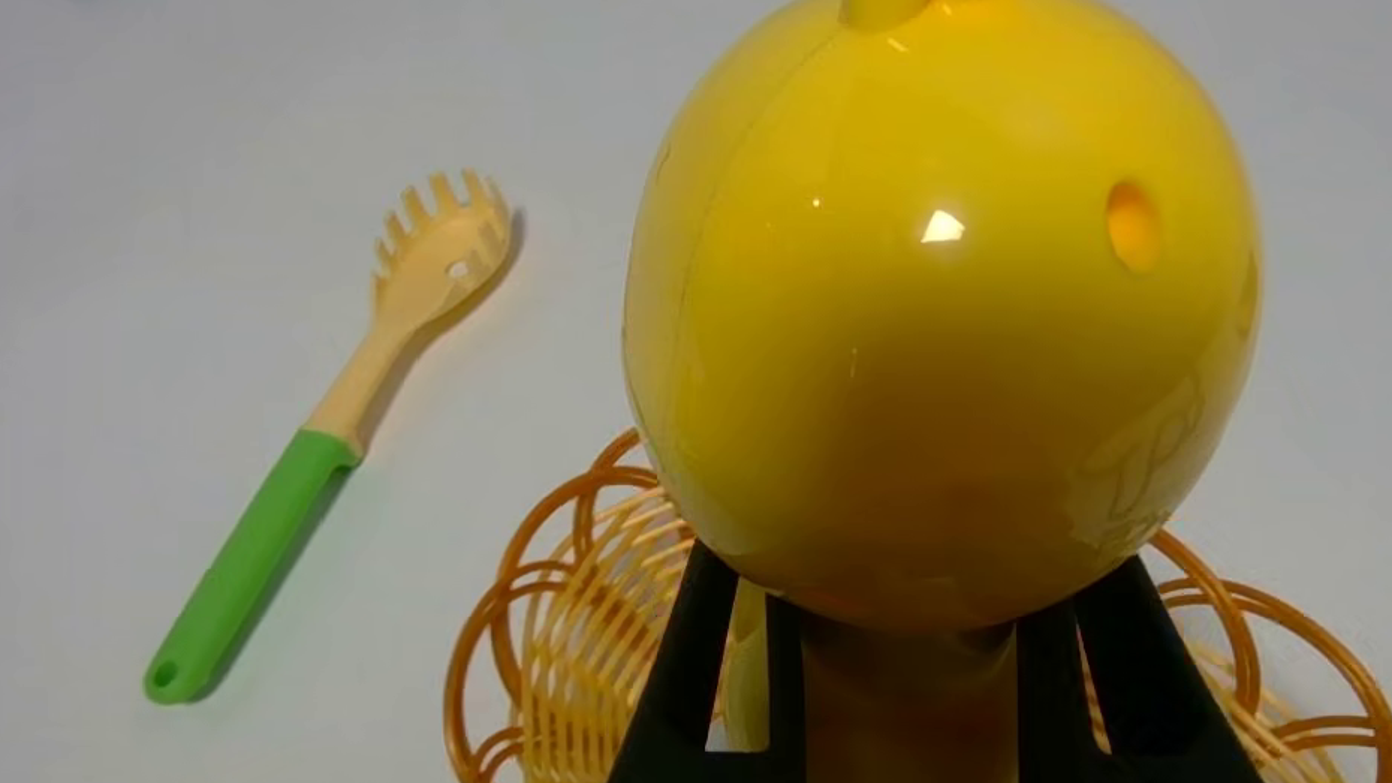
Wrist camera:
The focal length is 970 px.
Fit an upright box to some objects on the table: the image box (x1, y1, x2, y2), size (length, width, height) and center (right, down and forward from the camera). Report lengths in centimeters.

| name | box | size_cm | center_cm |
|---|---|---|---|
| green handled pasta spoon | [144, 171, 513, 704] | [17.5, 3.7, 1.5] | [-9.6, 0.8, 28.9] |

